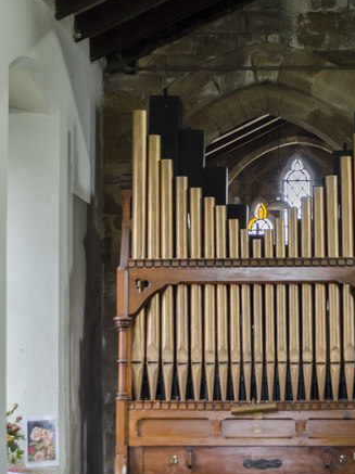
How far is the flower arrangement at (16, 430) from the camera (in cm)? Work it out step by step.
Edge pixels: (15, 403), (15, 466)
Real size ~ 38.9 cm
Size in the image = 466 - 403 = 63 px
Focal length ~ 930 px
Distance from the camera = focal length * real size / size in the image = 930 * 38.9 / 63 = 574.2 cm
